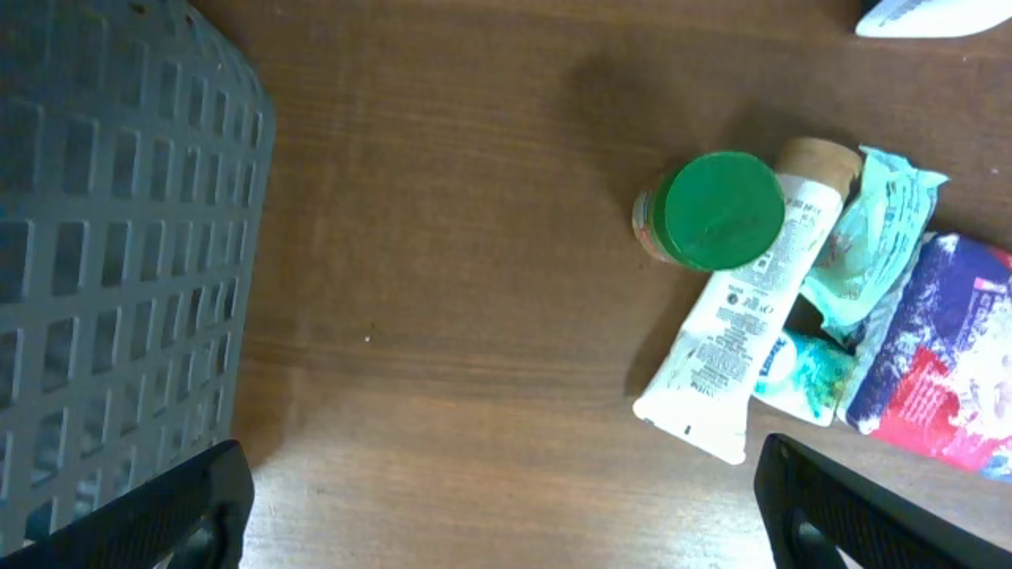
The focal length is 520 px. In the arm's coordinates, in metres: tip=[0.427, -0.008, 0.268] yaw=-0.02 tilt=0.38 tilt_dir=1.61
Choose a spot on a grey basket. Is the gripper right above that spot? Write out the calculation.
Grey basket: pixel (138, 111)
Where the gripper would land: (515, 304)
Error right in the image ≈ -0.156 m
Error up in the image ≈ 0.096 m
Image right, in the arm's axes = (cos(yaw), sin(yaw)) = (cos(-0.02), sin(-0.02)) = (1.000, -0.020)
Image up, in the arm's axes = (-sin(yaw), cos(yaw)) = (0.020, 1.000)
Move = error right · image right + error up · image up = -0.156 · (1.000, -0.020) + 0.096 · (0.020, 1.000) = (-0.154, 0.099) m
Goal = tip + move = (0.427, -0.008) + (-0.154, 0.099) = (0.273, 0.091) m
Length of the move = √((-0.154)² + 0.099²) = 0.183 m
Lined up (within 0.02 m)? 0.183 ≥ 0.02, so no
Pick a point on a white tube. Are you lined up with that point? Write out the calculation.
White tube: pixel (693, 402)
Where the gripper would land: (515, 304)
Error right in the image ≈ 0.121 m
Error up in the image ≈ -0.063 m
Image right, in the arm's axes = (cos(yaw), sin(yaw)) = (cos(-0.02), sin(-0.02)) = (1.000, -0.020)
Image up, in the arm's axes = (-sin(yaw), cos(yaw)) = (0.020, 1.000)
Move = error right · image right + error up · image up = 0.121 · (1.000, -0.020) + (-0.063) · (0.020, 1.000) = (0.120, -0.065) m
Goal = tip + move = (0.427, -0.008) + (0.120, -0.065) = (0.547, -0.073) m
Length of the move = √(0.120² + (-0.065)²) = 0.136 m
Lined up (within 0.02 m)? 0.136 ≥ 0.02, so no
